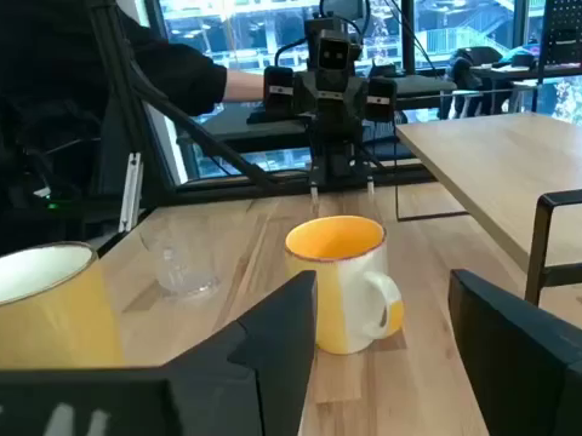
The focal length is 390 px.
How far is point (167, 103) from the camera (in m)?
0.709
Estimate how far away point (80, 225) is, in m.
0.817
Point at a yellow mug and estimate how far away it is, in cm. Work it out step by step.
Pixel: (336, 244)
Edge pixels: (328, 217), (360, 349)
Size in pixels = √((360 − 328)² + (349 − 217)²) = 136 px
Actual size ≈ 12.1 cm
Distance = focal length × actual size / size in pixels = 390 × 12.1 / 136 = 34.7 cm
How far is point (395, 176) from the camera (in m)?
0.772
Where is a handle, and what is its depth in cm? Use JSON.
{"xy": [382, 284], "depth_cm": 29.2}
